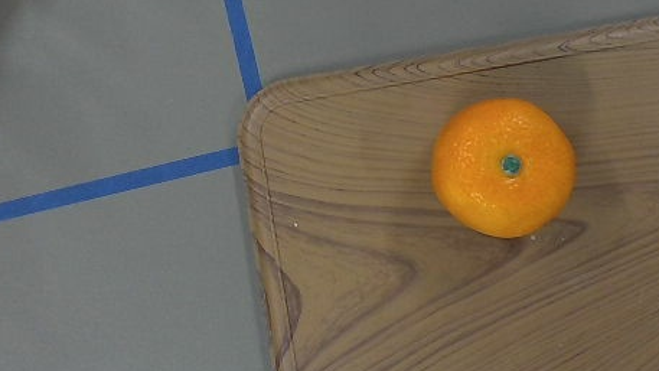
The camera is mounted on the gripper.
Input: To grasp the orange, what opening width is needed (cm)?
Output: 6.8 centimeters
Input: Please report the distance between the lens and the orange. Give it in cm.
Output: 32.0 centimeters
